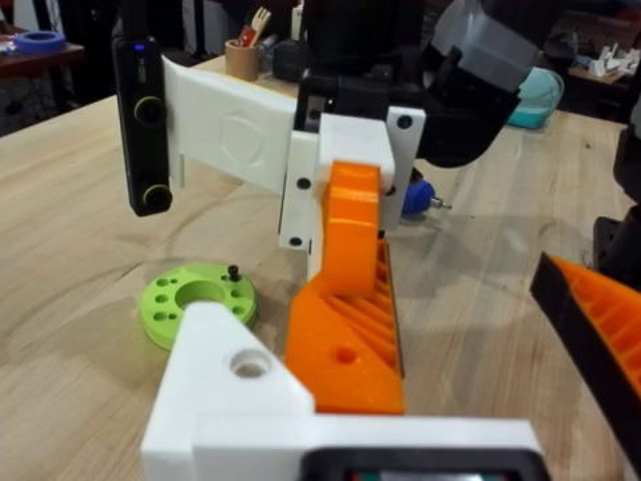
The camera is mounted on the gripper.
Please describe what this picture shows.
The picture shows white, black and orange robotic gripper parts above a work table, with a round green part with holes lying nearby and assorted items in the background.
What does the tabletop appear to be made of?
Light-coloured wood
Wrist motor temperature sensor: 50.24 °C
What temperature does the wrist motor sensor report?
The wrist motor sensor reports a temperature of 50.24 °C.
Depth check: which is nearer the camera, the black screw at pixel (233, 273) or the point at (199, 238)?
black screw at pixel (233, 273)
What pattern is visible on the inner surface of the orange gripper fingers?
The inner surface has a series of parallel ridges.
